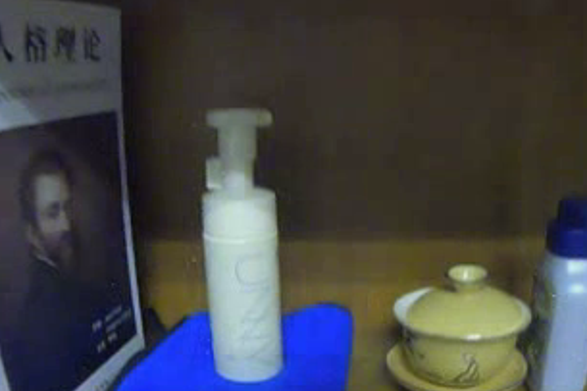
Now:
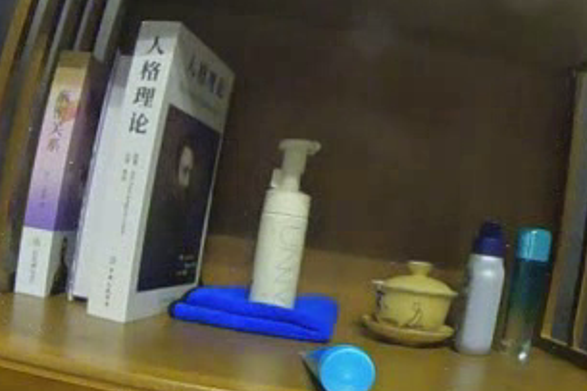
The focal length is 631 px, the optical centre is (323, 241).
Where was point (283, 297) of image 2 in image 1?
[261, 360]
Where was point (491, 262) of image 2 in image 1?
[580, 270]
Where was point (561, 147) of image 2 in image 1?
out of view
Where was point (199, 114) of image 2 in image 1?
[52, 112]
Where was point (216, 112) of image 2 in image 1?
[96, 86]
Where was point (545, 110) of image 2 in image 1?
out of view
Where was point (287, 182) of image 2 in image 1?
[232, 180]
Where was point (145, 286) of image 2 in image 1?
out of view
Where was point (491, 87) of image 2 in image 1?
out of view
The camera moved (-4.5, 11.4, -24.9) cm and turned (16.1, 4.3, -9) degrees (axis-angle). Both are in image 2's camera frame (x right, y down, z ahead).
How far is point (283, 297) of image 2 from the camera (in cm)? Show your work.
Match in image 1: (261, 360)
Lens distortion: too large to triangulate
Depth ≈ 58.6 cm
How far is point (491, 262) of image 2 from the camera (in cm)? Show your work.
Match in image 1: (580, 270)
Lens distortion: too large to triangulate
Depth ≈ 57.3 cm
